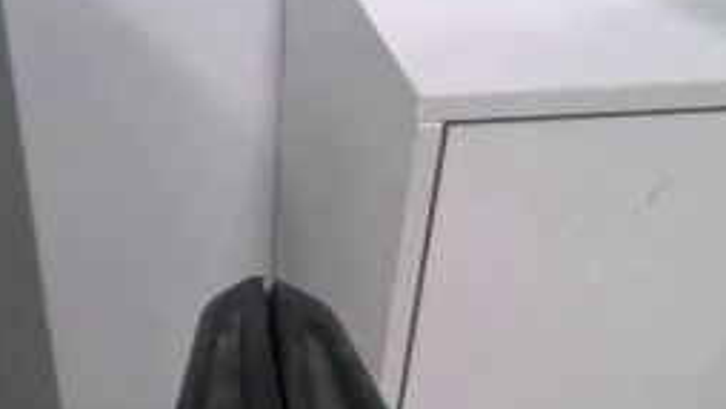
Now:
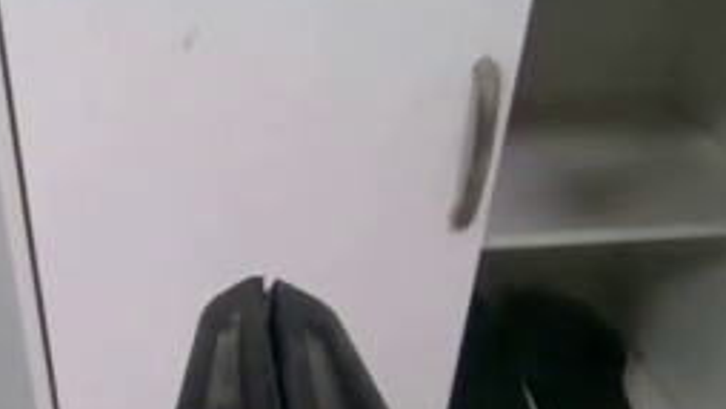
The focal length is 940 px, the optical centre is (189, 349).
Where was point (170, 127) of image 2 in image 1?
[598, 290]
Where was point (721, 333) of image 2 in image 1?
out of view
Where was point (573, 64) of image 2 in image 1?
out of view
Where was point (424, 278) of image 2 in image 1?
out of view
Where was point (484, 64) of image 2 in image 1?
out of view
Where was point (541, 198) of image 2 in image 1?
out of view
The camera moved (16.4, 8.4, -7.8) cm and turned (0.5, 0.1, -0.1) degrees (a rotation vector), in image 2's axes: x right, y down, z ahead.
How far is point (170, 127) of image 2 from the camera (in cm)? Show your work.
Same point in image 1: (598, 290)
Lens distortion: small
Without the rotation = (598, 290) rotated by (-0.5, -0.1, 0.1) degrees = (596, 299)
Parallax in x = 596 − 170 = 426 px
Pixels from centre = 596 − 189 = 407 px
Depth = (focal length × move right − pixels from centre × move ahead) / parallax = (940 × 16.4 − 407 × (-7.8)) / 426 = (15416 − (-3174.6)) / 426 = 18590.6 / 426 = 43.6 cm
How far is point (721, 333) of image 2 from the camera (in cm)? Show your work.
Same point in image 1: out of view, so can't triangulate
Depth by eye ≈ 65.5 cm
